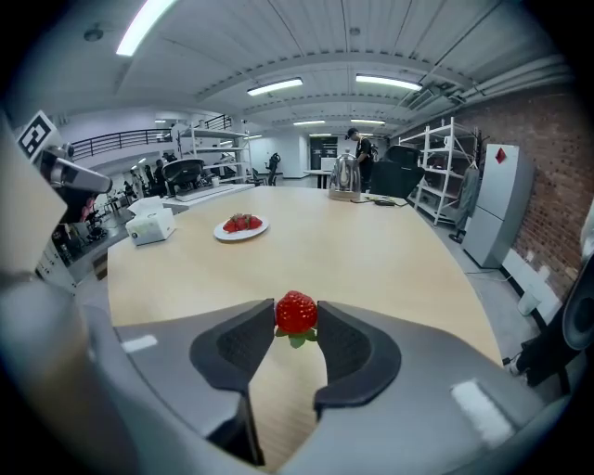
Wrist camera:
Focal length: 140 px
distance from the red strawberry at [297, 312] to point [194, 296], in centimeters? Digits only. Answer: 18.1
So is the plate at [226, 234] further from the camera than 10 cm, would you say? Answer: yes
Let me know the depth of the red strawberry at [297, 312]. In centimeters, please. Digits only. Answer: 10.0
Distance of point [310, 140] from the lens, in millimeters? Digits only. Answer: 5103
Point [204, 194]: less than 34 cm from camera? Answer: no
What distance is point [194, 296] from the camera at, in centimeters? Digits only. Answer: 17.6
